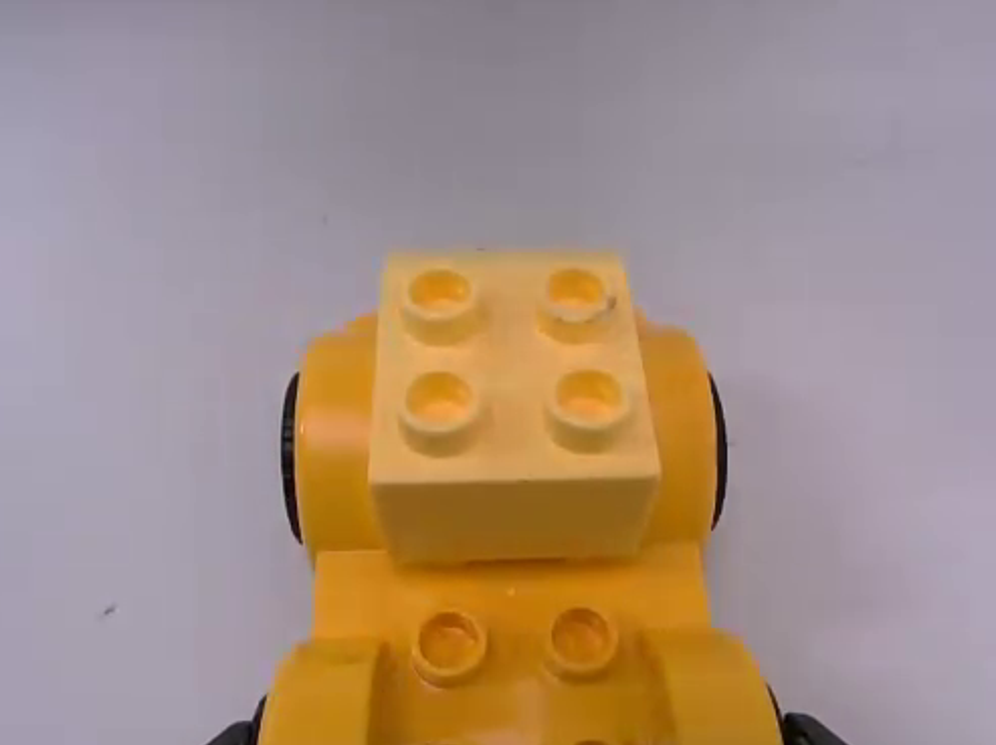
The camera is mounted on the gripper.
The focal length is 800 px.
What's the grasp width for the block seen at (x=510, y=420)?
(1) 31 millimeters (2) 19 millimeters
1
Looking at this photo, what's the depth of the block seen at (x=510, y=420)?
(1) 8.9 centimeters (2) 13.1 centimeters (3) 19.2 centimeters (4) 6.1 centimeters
1
